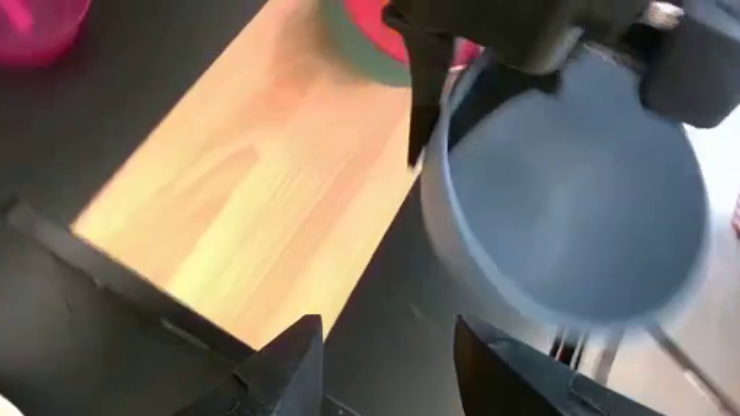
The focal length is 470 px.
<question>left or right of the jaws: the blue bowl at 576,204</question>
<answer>right</answer>
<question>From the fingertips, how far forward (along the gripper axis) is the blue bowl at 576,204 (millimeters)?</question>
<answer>176</answer>
